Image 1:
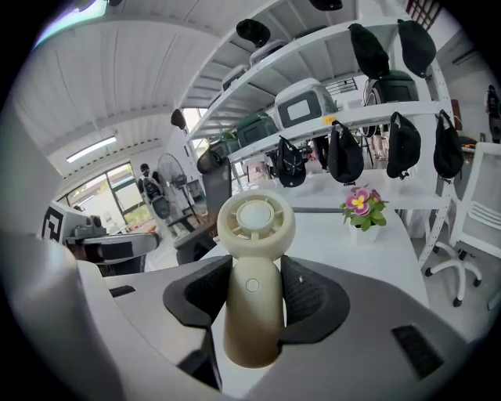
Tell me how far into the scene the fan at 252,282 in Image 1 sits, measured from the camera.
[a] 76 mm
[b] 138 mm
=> a
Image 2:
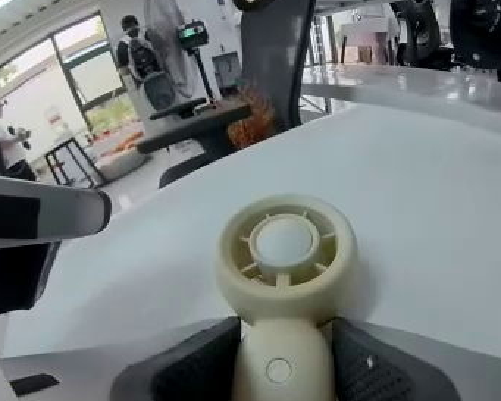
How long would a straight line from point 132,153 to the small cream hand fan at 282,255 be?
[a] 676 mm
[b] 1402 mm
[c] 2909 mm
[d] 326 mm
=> c
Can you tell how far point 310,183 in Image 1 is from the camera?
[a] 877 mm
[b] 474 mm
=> a
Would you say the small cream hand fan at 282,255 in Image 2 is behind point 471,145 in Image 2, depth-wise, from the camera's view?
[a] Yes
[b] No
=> b
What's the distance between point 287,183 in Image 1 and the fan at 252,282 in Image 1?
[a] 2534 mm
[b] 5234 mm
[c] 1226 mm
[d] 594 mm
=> d
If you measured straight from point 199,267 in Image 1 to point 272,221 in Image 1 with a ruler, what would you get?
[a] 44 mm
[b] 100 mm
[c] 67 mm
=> c
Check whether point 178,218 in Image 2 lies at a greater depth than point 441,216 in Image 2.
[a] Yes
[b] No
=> a
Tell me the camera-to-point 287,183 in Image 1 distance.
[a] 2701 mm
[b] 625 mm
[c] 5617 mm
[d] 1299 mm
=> b
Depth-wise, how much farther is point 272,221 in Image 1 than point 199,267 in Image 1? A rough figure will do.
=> 27 mm.
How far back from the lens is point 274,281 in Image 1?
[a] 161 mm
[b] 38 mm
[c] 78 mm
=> c
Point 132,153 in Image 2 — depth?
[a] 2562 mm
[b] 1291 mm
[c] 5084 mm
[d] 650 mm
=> a
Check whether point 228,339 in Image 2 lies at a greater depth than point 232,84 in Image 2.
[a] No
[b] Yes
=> a
